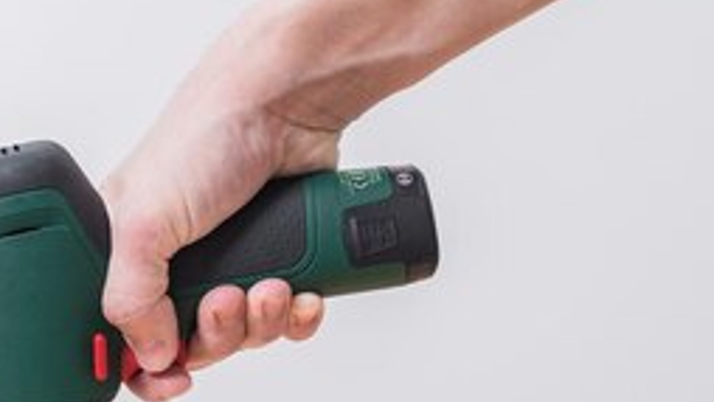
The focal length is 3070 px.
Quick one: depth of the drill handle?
about 1.21 m

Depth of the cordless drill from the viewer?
about 1.18 m

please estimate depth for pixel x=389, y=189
about 1.21 m

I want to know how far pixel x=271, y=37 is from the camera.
about 1.28 m

